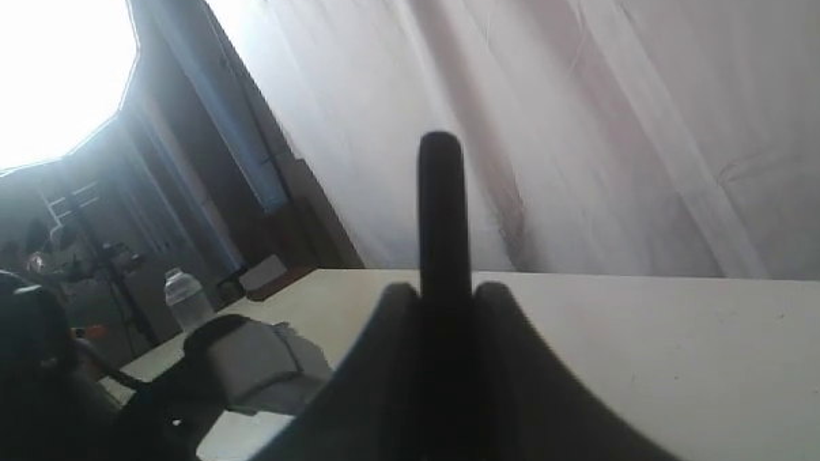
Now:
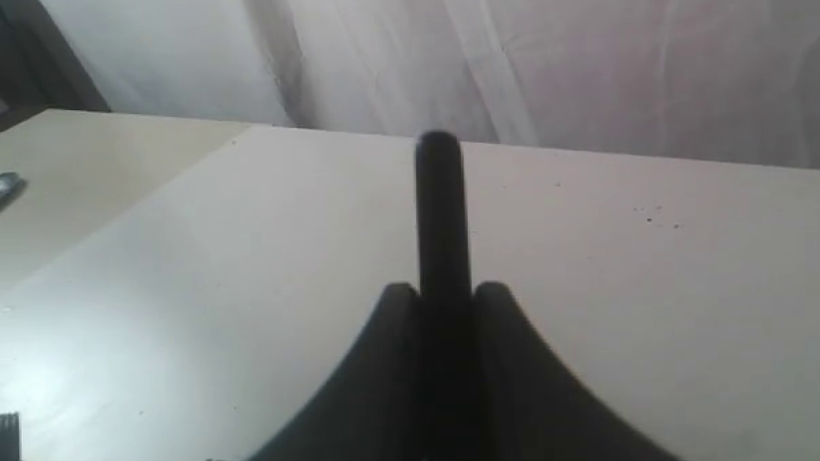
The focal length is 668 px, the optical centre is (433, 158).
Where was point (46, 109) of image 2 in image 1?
[316, 269]
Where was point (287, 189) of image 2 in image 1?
hidden
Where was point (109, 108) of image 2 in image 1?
[364, 266]
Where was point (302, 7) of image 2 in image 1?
[520, 160]
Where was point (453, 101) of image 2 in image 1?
[671, 239]
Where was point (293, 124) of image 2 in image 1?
[515, 270]
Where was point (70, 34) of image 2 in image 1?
[336, 204]
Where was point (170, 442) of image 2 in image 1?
out of view
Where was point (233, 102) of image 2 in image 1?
hidden
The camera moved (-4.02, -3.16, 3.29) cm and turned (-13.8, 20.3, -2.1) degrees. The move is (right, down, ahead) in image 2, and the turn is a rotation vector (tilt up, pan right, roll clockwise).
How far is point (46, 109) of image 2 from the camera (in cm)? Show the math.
Match in image 1: (316, 269)
Lens distortion: small
Without the rotation = (316, 269) rotated by (13.8, -20.3, 2.1) degrees = (44, 100)
Shift in y = 100 − 109 = -9 px, too small to triangulate
Depth by eye ≈ 185.6 cm
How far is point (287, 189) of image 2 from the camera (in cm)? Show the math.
Match in image 1: hidden, so can't triangulate
Depth by eye ≈ 75.7 cm
